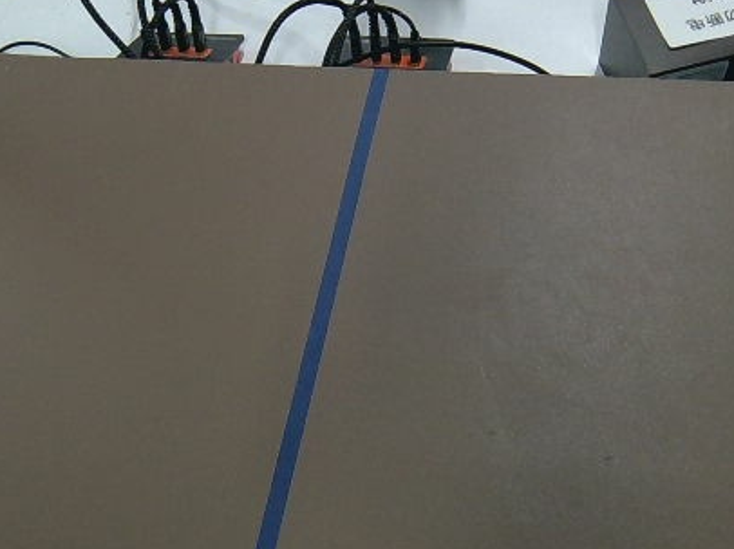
Q1. Along the viewing direction, how far away is the point at (619, 136)?
(A) 48.7 centimeters (B) 170.8 centimeters (C) 26.0 centimeters (D) 91.2 centimeters
A1. A

Q2. Does the point at (689, 459) lie beyond 20 centimeters of the camera?
(A) Yes (B) No
A2. A

Q3. Along the viewing direction, how far away is the point at (284, 497)?
(A) 79.5 centimeters (B) 10.8 centimeters (C) 40.9 centimeters (D) 21.0 centimeters
A3. C

Q4. How far back from the point at (630, 470) is the point at (6, 344) along the optical axis?
(A) 7.9 centimeters (B) 15.6 centimeters
A4. A

Q5. how far apart the point at (689, 459) and the point at (619, 136)
(A) 19.1 centimeters (B) 32.2 centimeters (C) 54.2 centimeters (D) 91.3 centimeters
A5. A

Q6. depth of the point at (42, 463)
(A) 43.4 centimeters (B) 21.1 centimeters
A6. A

Q7. Please report the distance between the lens and the point at (11, 510).
(A) 42.4 centimeters (B) 20.1 centimeters
A7. A

